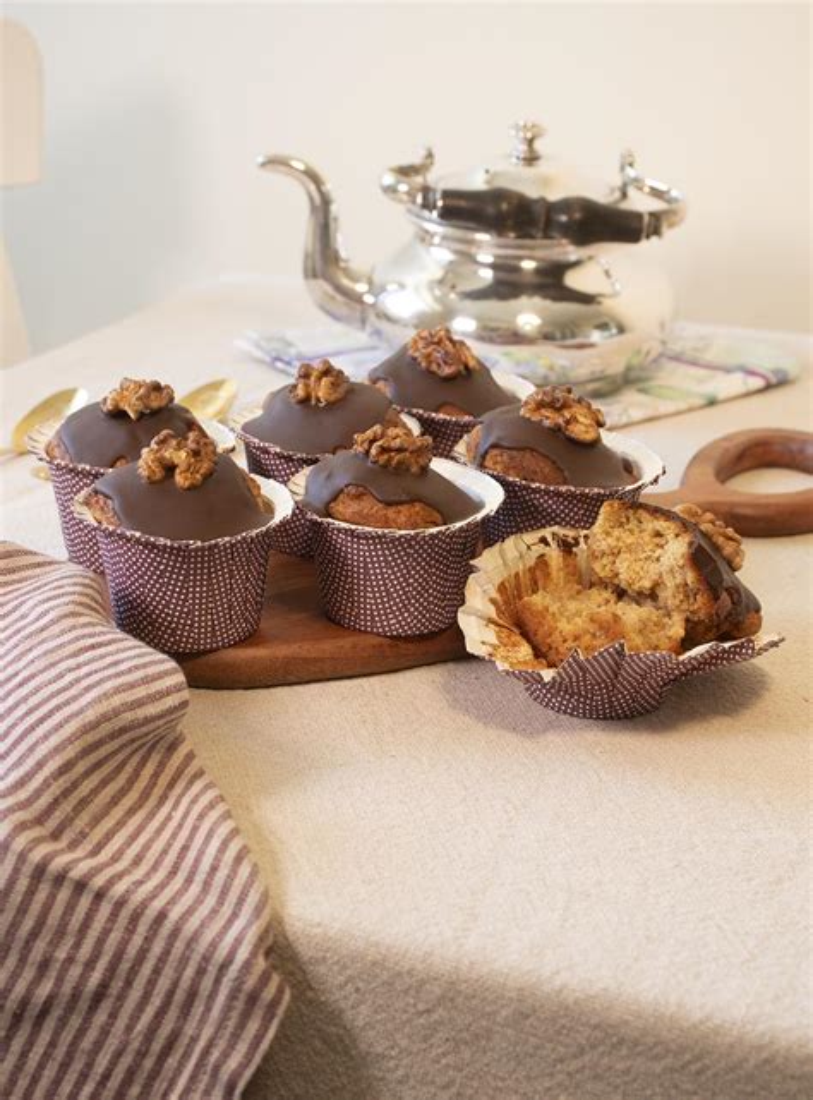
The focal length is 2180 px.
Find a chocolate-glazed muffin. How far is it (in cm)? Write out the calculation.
Pixel: (179, 491)
Edges: (91, 489), (259, 495)
Apparent span = √((259 − 91)² + (495 − 489)²) = 168 px
Physical span ≈ 5.5 cm
Distance = focal length × physical span ÷ apparent span = 2180 × 5.5 ÷ 168 = 71.4 cm
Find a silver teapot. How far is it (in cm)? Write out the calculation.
Pixel: (508, 259)
Edges: (306, 239), (666, 280)
Apparent span = √((666 − 306)² + (280 − 239)²) = 362 px
Physical span ≈ 17.3 cm
Distance = focal length × physical span ÷ apparent span = 2180 × 17.3 ÷ 362 = 104.2 cm
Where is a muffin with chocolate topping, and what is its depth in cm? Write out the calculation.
Pixel: (184, 543)
Edges: (163, 431), (204, 651)
Apparent span = √((204 − 163)² + (651 − 431)²) = 224 px
Physical span ≈ 7.4 cm
Distance = focal length × physical span ÷ apparent span = 2180 × 7.4 ÷ 224 = 72.0 cm
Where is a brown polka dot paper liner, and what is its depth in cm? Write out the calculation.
Pixel: (578, 675)
Edges: (465, 592), (760, 654)
Apparent span = √((760 − 465)² + (654 − 592)²) = 301 px
Physical span ≈ 9.7 cm
Distance = focal length × physical span ÷ apparent span = 2180 × 9.7 ÷ 301 = 70.3 cm
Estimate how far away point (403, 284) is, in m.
1.056
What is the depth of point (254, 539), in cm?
72.4
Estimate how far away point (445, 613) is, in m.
0.751
